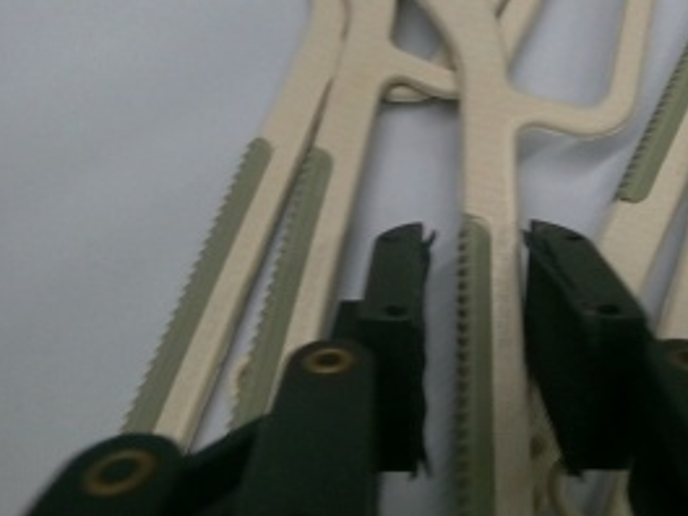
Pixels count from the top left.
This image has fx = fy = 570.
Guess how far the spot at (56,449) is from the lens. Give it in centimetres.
11.3 centimetres
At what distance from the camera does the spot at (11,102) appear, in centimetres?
13.7 centimetres
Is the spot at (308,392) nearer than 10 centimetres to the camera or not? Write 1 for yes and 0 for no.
1
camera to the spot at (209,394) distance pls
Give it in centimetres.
11.1 centimetres
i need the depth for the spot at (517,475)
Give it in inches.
3.1 inches
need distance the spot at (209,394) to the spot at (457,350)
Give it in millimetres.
49 millimetres
